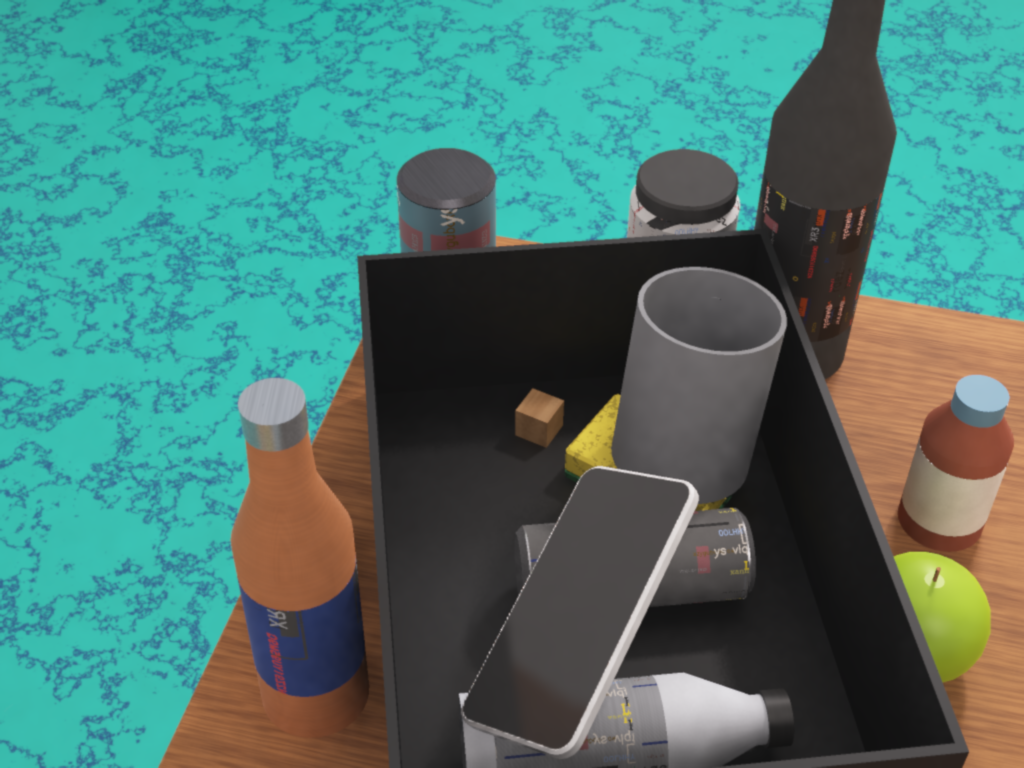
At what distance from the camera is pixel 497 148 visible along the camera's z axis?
8.679 ft

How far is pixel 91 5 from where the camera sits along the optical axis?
299.5 cm

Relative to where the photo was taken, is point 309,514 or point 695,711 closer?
point 309,514

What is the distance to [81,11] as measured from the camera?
2977mm

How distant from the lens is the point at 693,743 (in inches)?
28.75

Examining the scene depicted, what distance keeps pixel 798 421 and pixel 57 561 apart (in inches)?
53.69

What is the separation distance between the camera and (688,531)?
0.821 m

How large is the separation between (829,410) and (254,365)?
1540 millimetres

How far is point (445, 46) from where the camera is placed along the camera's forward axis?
9.496ft

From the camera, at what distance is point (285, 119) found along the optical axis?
8.876 ft

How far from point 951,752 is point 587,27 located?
247.3 cm

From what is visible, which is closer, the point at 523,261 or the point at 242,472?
the point at 523,261

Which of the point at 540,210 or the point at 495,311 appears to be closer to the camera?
the point at 495,311

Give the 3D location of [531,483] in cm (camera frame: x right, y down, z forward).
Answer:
(1.2, 6.3, 91.6)

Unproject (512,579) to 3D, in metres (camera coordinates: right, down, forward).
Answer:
(0.000, 0.117, 0.861)

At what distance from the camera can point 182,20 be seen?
295.6 centimetres

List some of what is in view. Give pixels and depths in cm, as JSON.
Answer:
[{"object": "mug", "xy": [695, 388], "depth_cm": 80.7}, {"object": "bottle", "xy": [958, 466], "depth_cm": 83.3}]

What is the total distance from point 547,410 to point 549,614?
223 mm
